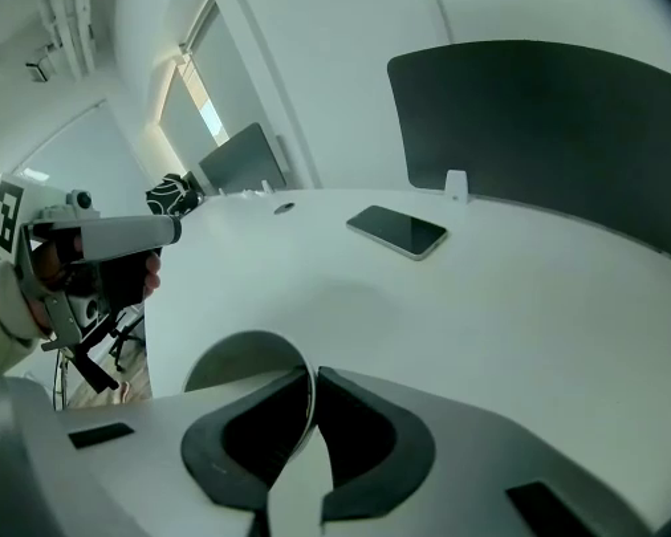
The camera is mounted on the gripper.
Which has the larger distance to the camera, the point at x=398, y=375 or the point at x=165, y=377?
A: the point at x=398, y=375 B: the point at x=165, y=377
B: the point at x=165, y=377
Compare the depth of the point at x=434, y=367 and the phone at x=395, y=230; which is closer to the camera?
A: the point at x=434, y=367 B: the phone at x=395, y=230
A: the point at x=434, y=367
camera distance: the point at x=211, y=216 less than the point at x=418, y=153?
A: No B: Yes
A: No
